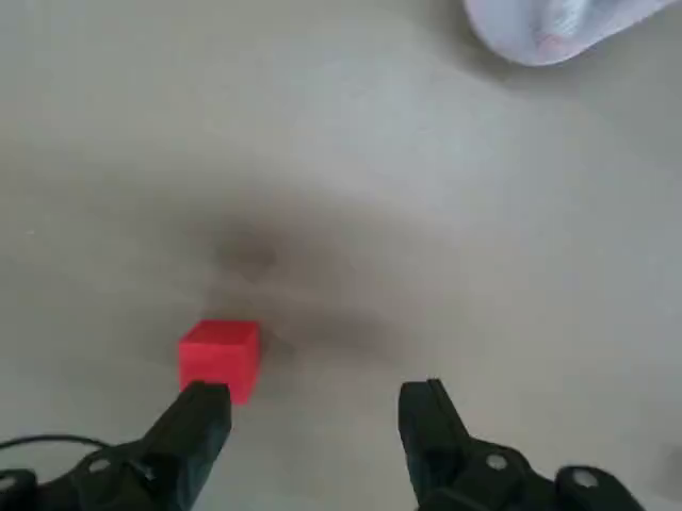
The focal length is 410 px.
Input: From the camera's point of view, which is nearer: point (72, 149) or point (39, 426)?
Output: Of the two, point (72, 149) and point (39, 426), the one nearest the camera is point (72, 149).
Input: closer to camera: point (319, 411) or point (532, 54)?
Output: The nearer to the camera, of point (319, 411) and point (532, 54), is point (532, 54).
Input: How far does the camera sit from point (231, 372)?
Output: Point (231, 372) appears at a camera distance of 0.214 metres.
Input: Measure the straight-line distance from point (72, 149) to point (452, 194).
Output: In the real scene, point (72, 149) and point (452, 194) are separated by 0.212 metres, point to point.
